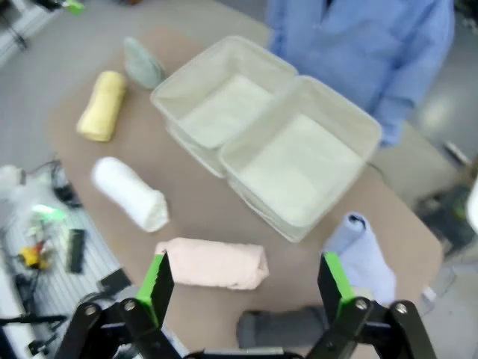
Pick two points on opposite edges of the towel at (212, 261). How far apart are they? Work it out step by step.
Physical size ≈ 9.0 cm
Edges: (210, 286), (214, 241)
Size in pixels = √((214 - 210)² + (286 - 241)²) = 45 px
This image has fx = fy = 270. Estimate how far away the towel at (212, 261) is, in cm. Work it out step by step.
Depth = focal length × physical size / size in pixels = 270 × 9.0 / 45 = 54.0 cm
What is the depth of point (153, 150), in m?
0.692
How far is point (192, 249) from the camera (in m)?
0.524
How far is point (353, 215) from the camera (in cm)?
40.0
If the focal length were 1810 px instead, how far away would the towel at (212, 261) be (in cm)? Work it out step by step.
Depth = focal length × physical size / size in pixels = 1810 × 9.0 / 45 = 362.0 cm
